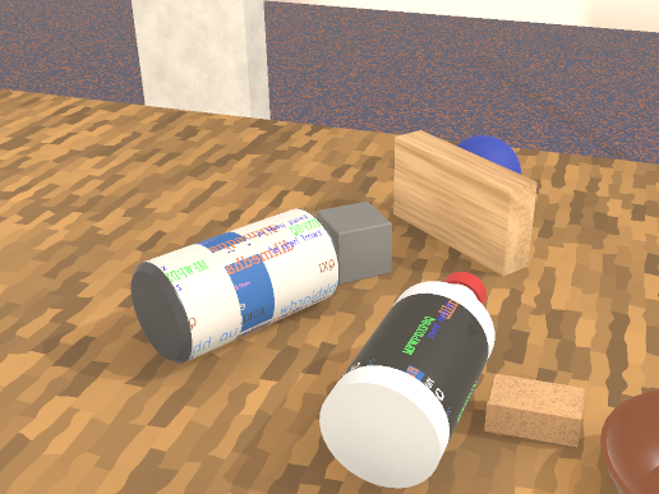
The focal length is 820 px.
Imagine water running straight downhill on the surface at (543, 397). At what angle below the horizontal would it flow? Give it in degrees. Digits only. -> 0
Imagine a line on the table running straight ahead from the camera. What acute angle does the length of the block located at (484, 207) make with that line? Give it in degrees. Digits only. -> 33
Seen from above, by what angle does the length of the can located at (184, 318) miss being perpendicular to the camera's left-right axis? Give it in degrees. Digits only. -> 51
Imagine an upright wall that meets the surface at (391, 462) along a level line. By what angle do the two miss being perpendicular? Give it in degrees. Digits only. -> 90
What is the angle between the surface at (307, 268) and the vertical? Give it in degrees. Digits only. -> 20
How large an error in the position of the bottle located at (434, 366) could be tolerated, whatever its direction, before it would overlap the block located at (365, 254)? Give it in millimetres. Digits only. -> 81
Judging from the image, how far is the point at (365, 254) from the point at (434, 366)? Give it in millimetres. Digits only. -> 196
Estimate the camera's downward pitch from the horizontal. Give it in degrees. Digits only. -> 28
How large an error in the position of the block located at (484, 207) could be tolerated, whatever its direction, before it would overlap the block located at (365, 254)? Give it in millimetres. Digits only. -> 56
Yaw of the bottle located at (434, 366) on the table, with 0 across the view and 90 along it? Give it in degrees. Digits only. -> 65
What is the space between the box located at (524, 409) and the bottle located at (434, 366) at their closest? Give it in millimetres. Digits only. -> 7
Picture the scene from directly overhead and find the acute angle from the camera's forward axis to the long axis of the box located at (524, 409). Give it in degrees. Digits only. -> 71
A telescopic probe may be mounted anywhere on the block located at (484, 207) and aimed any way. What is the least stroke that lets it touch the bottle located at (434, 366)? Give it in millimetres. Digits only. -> 85
